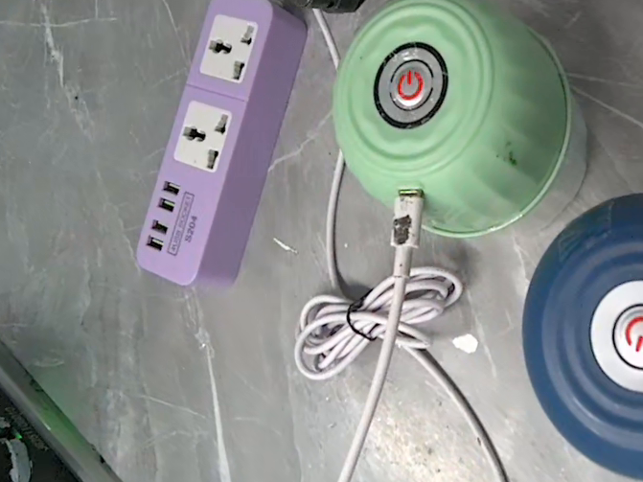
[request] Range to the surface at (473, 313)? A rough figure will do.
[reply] Around 32 cm.
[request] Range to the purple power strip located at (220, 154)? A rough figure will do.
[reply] Around 39 cm.
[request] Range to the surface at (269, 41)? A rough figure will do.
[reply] Around 38 cm.
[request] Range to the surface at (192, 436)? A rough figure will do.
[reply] Around 42 cm.
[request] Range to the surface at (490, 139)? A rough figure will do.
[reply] Around 21 cm.
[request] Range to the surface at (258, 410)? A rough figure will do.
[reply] Around 39 cm.
